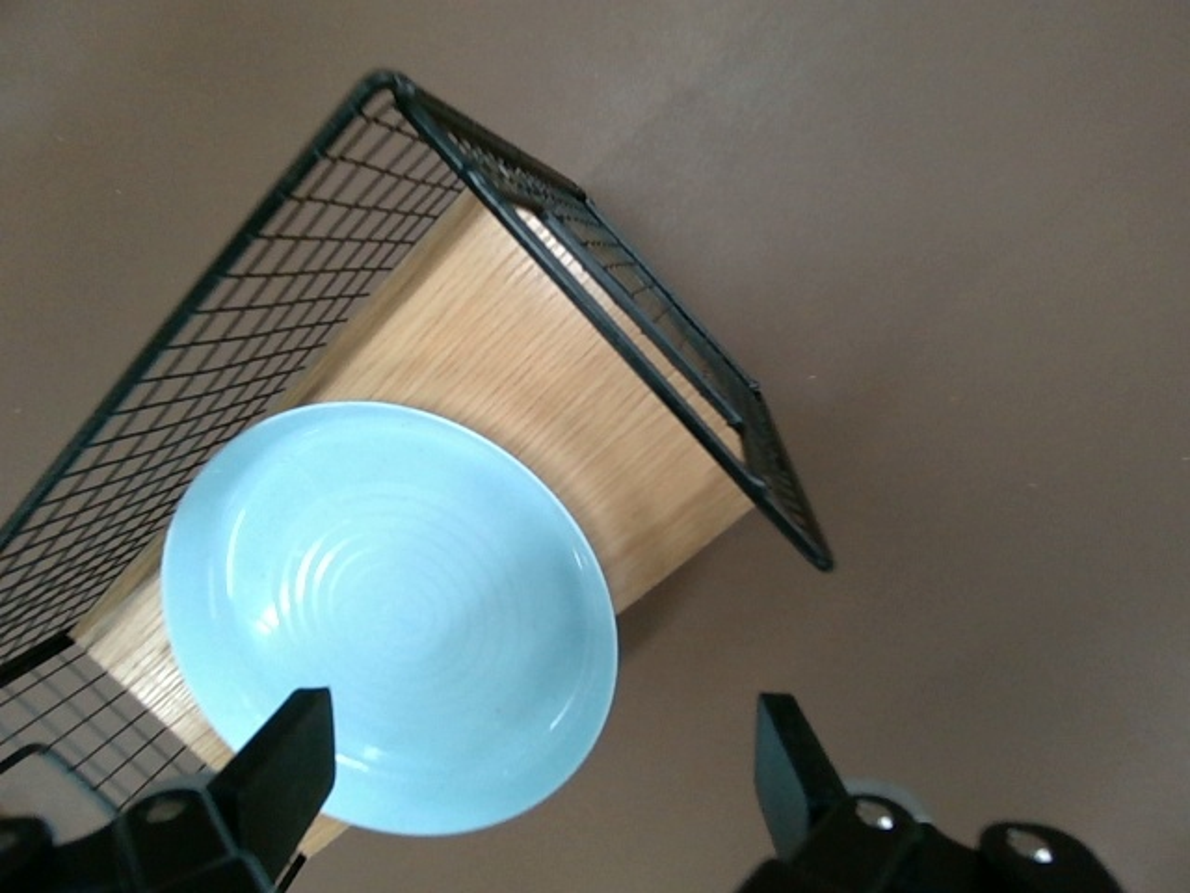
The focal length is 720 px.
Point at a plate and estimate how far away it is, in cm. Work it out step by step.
Pixel: (361, 549)
Endpoints: (196, 480), (588, 750)
Size in the image = √((588 - 196)² + (750 - 480)²) = 476 px
True size ≈ 17.0 cm
Depth = focal length × true size / size in the image = 720 × 17.0 / 476 = 25.7 cm
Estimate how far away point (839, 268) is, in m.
0.389
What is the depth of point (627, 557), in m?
0.275
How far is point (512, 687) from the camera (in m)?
0.278
